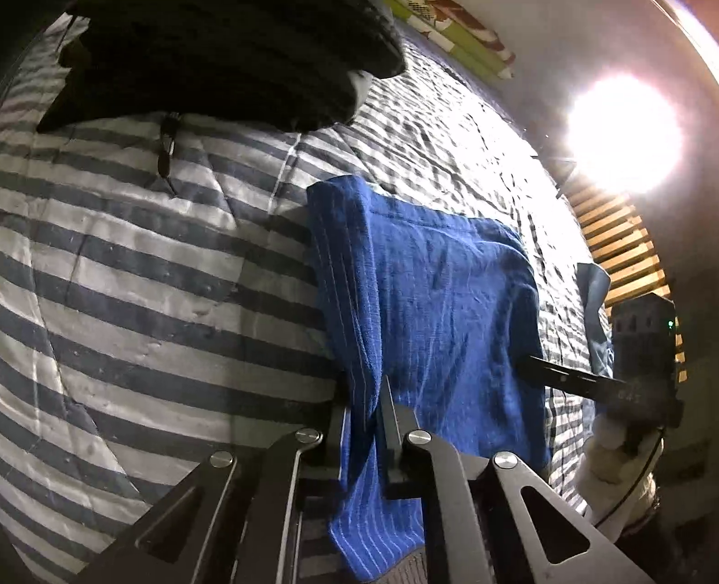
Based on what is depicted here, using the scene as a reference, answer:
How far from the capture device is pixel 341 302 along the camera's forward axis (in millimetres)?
121

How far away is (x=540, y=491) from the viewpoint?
4.7cm

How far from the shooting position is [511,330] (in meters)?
0.20

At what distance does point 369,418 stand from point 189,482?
0.07 metres

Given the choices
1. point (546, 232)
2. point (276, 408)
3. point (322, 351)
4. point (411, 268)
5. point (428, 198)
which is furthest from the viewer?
point (546, 232)

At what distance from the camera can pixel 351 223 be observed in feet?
0.43

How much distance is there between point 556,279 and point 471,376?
1.147 ft

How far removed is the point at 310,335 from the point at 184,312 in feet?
0.20

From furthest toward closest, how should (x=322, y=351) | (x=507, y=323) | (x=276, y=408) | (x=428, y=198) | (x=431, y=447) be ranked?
(x=428, y=198) → (x=507, y=323) → (x=322, y=351) → (x=276, y=408) → (x=431, y=447)

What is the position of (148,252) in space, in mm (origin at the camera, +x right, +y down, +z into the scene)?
(-95, -19, 101)

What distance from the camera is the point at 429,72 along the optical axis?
448mm

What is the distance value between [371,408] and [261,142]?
176 millimetres

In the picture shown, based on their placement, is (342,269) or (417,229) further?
(417,229)

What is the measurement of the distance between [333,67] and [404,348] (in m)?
0.18

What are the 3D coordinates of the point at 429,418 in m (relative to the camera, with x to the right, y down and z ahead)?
(0.040, 0.071, 0.145)

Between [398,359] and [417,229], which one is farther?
[417,229]

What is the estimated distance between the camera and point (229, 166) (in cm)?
14.3

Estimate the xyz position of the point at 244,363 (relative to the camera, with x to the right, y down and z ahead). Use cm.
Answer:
(-4.9, 3.0, 11.1)

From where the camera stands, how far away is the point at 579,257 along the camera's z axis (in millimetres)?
582

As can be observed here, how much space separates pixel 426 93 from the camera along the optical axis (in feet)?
1.22

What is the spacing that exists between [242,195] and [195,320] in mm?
73

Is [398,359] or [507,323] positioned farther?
[507,323]

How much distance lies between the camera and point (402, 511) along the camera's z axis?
12.0 centimetres
